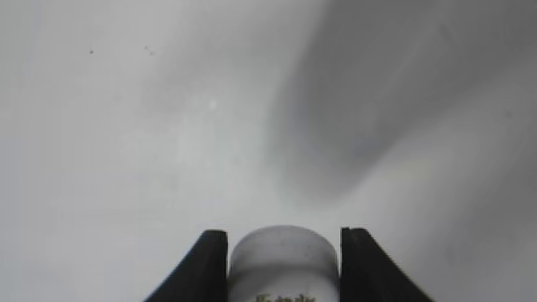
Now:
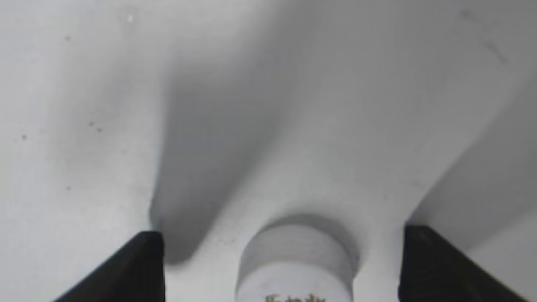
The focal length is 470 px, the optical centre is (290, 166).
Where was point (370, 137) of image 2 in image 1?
[361, 89]
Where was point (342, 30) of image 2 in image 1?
[354, 6]
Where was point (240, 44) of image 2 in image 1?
[281, 6]
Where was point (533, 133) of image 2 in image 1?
[473, 100]
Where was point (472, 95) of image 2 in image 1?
[435, 66]
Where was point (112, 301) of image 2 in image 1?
on the gripper
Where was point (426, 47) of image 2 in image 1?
[408, 27]
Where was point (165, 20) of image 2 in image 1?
out of view
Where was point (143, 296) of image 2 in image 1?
on the gripper
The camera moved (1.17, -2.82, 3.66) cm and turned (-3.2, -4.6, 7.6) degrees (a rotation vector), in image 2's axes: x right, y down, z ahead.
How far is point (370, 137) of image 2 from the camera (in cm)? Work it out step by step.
In image 1: (361, 89)
Lens distortion: small
Without the rotation = (361, 89) rotated by (3.2, 4.6, -7.6) degrees = (388, 49)
Shift in y = 49 - 137 = -88 px
Pixels from centre = 49 - 166 = -117 px
Depth = (focal length · move down - pixels from centre · move ahead) / shift = (470 · (-2.82) - (-117) · 3.66) / (-88) = (-1325.4 - (-428.22)) / (-88) = -897.18 / (-88) = 10.2 cm
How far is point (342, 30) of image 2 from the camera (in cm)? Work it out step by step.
In image 1: (354, 6)
Lens distortion: small
Without the rotation = (354, 6) rotated by (3.2, 4.6, -7.6) degrees = (370, -36)
Shift in y = -36 - 30 = -66 px
Pixels from centre = -36 - 166 = -202 px
Depth = (focal length · move down - pixels from centre · move ahead) / shift = (470 · (-2.82) - (-202) · 3.66) / (-66) = (-1325.4 - (-739.32)) / (-66) = -586.08 / (-66) = 8.9 cm
